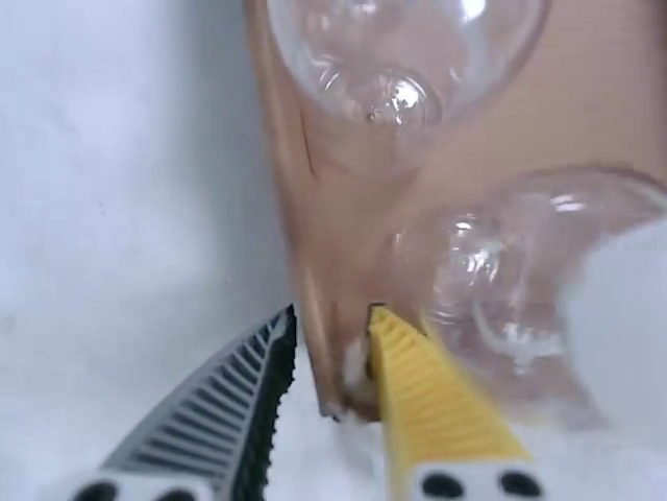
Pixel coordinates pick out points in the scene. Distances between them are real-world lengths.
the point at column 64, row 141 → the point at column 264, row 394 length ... 4.6 inches.
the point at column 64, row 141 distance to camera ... 6.3 inches.
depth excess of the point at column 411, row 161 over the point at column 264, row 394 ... 1.8 inches.
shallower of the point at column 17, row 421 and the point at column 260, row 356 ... The point at column 260, row 356.
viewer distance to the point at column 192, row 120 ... 6.2 inches.
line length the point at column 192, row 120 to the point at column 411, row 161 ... 2.9 inches.
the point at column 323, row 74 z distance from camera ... 5.6 inches.
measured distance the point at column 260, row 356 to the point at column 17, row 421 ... 4.3 inches.
